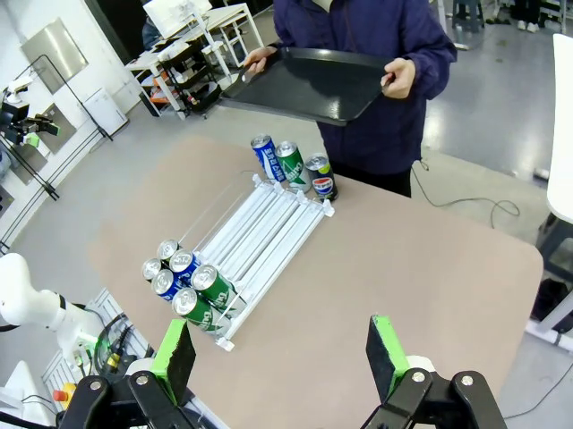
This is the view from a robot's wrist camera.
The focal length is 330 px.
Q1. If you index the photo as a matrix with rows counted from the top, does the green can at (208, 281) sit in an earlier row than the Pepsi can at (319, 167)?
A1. no

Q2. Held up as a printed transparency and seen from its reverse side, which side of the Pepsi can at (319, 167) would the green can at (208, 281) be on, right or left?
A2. right

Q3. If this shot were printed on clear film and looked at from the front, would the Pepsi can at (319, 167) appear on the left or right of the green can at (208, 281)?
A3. right

